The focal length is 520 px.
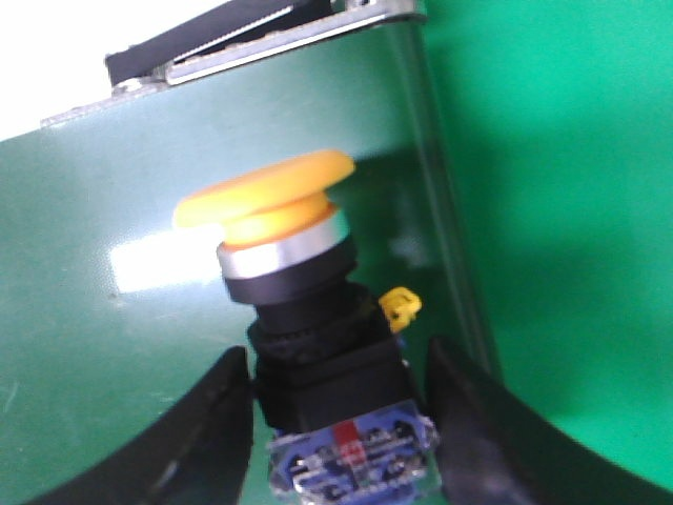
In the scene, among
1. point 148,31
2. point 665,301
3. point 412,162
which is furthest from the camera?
point 148,31

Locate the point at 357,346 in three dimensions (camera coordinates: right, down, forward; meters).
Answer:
(0.005, 0.022, 0.107)

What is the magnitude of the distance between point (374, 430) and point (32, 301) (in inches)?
5.42

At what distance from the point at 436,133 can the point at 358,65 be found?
3.2 cm

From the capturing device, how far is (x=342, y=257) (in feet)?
0.35

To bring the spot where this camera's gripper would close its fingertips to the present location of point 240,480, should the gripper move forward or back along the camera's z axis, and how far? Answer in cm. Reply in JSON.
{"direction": "back", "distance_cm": 4.8}

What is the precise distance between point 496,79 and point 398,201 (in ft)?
0.31

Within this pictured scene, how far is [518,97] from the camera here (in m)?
0.22

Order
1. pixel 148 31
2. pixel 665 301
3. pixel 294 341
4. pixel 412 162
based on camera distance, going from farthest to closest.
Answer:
pixel 148 31, pixel 665 301, pixel 412 162, pixel 294 341

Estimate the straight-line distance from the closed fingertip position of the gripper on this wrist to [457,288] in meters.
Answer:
0.06

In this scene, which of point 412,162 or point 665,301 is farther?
point 665,301

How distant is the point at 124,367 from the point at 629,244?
200 millimetres

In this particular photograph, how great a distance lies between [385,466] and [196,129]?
0.12 metres

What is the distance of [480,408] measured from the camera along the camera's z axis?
83mm

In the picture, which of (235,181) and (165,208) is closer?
(235,181)

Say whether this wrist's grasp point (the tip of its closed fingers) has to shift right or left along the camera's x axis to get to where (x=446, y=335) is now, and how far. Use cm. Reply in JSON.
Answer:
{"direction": "right", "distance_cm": 3.2}

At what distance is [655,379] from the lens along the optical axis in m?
0.21

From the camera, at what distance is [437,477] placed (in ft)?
0.26

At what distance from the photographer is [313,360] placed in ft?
0.34

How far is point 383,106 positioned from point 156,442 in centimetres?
11.6

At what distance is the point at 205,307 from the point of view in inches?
6.77

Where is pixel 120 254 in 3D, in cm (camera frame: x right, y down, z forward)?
(-7.2, 0.5, 17.6)

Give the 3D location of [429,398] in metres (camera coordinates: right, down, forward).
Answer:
(0.016, 0.026, 0.087)

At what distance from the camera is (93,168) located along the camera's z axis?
0.17m

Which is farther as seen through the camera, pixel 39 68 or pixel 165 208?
pixel 39 68

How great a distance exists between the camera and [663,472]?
216mm

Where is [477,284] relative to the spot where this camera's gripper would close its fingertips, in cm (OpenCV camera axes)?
(4.3, -1.8, 4.8)
